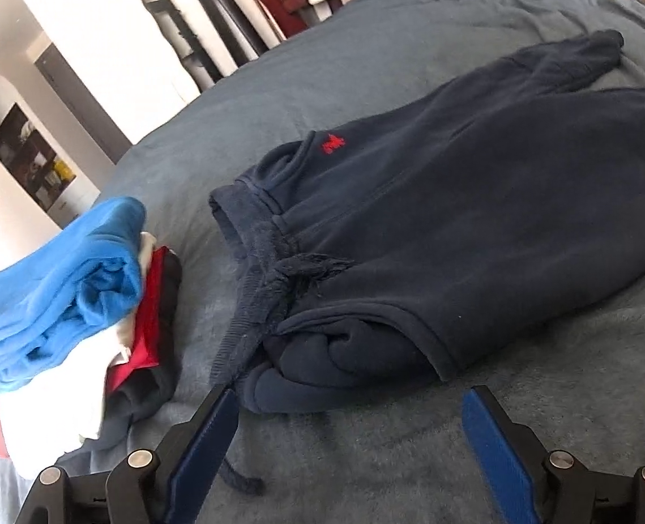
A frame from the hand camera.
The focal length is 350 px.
more distant: the spot at (235, 513) or the spot at (156, 298):
spot at (156, 298)
proximity winner the spot at (448, 493) vs the spot at (507, 117):
spot at (448, 493)
viewer distance to the spot at (214, 73) (inches):
65.7
the spot at (426, 282) observed depth (inches):
5.9
the spot at (344, 240) distance from lens (inches):
7.9
the spot at (235, 513) to the spot at (156, 298) dist (inches):
7.1
d(the spot at (214, 73), the spot at (448, 493)) (inches):
80.3
